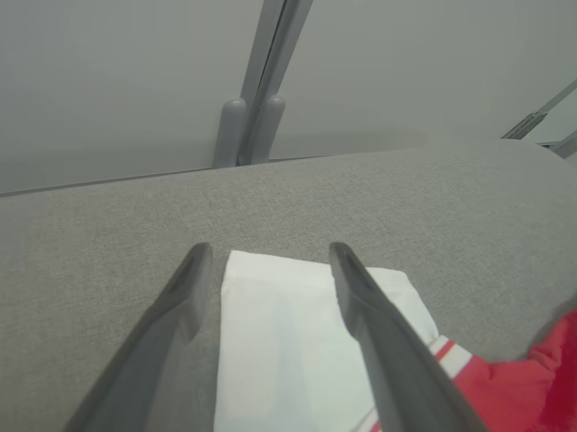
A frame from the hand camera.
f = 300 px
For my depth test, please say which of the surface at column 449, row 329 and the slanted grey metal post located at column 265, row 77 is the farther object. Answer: the slanted grey metal post located at column 265, row 77
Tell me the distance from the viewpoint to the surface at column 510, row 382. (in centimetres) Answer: I'd estimate 18.0 centimetres.
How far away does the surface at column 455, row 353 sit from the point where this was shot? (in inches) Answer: The camera is 7.2 inches from the surface at column 455, row 353.
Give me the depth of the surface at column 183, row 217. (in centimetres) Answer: Around 18.7 centimetres.
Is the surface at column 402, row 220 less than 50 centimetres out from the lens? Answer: yes
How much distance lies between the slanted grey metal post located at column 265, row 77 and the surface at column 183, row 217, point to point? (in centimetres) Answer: It's about 29.0 centimetres.
